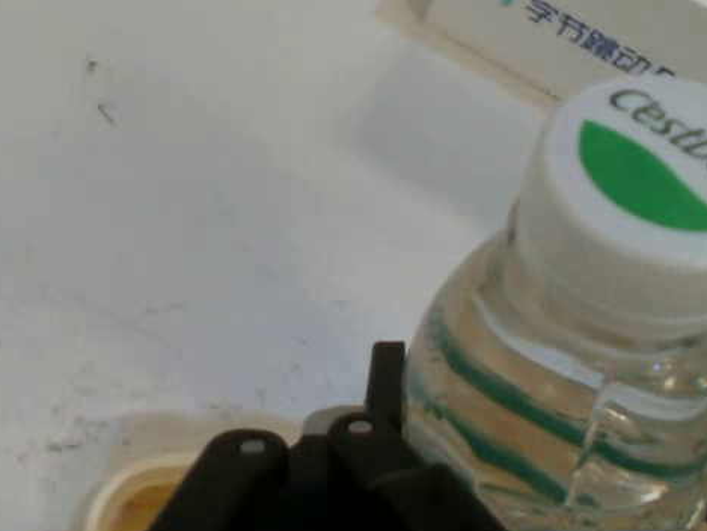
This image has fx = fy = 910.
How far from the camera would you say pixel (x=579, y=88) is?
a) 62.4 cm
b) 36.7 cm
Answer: b) 36.7 cm
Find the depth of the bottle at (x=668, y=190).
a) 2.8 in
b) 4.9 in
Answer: b) 4.9 in
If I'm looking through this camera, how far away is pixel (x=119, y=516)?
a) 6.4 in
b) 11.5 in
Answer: b) 11.5 in
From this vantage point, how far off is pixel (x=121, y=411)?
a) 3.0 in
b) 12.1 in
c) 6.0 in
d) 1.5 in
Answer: b) 12.1 in
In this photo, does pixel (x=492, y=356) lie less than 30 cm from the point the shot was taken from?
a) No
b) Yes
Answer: b) Yes
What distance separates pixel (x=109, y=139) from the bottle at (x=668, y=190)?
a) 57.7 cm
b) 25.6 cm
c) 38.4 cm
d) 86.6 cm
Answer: b) 25.6 cm
